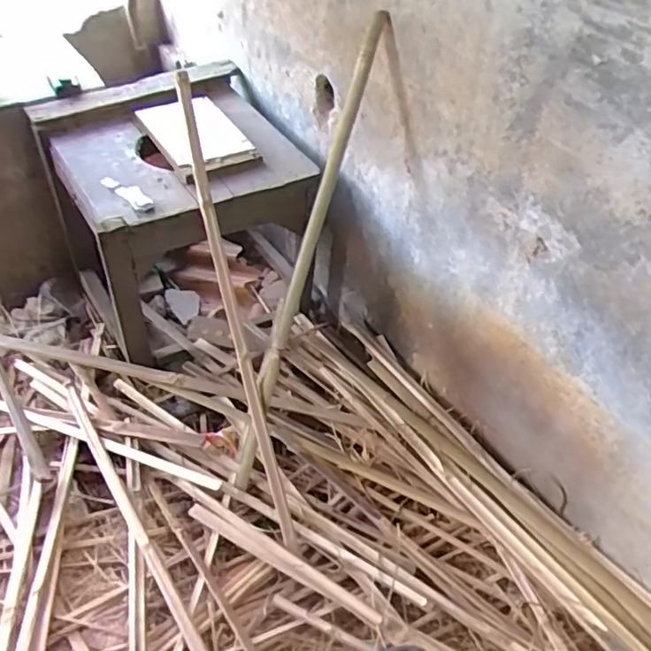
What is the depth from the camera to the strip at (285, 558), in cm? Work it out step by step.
Edge pixels: (193, 504), (382, 623)
True span across the view ≈ 36.2 cm
Span in the image = √((382 − 193)² + (623 − 504)²) = 223 px
Focal length ≈ 600 px
Distance from the camera = focal length × true span / span in the image = 600 × 36.2 / 223 = 97.4 cm
